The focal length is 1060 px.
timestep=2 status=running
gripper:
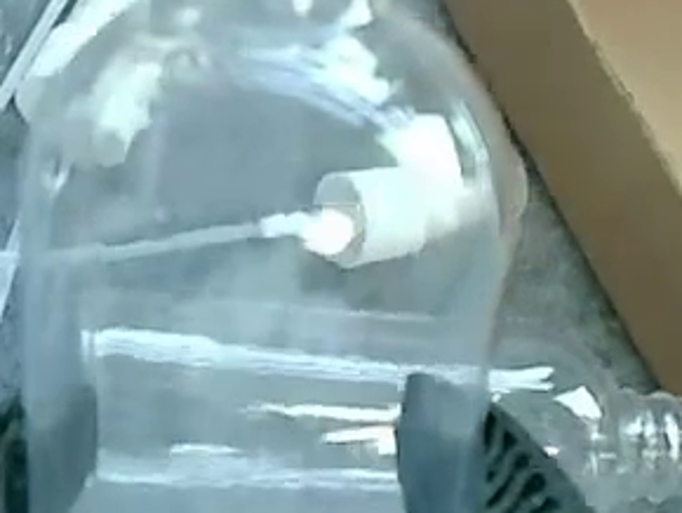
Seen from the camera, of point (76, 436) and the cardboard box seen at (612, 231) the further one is the cardboard box seen at (612, 231).
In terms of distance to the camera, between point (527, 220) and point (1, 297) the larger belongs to point (527, 220).
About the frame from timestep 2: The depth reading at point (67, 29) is 8.9 in.
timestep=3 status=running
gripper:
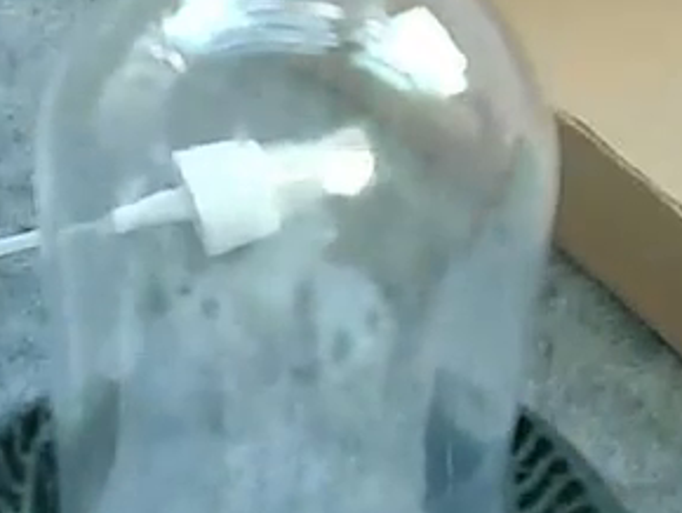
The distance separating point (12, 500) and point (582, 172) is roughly 4.6 in.
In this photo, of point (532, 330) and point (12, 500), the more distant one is point (532, 330).
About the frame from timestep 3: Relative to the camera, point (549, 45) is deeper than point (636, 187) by 2.4 in.
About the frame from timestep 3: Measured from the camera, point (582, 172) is 7.3 in away.
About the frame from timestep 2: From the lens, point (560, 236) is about 9.6 in away.
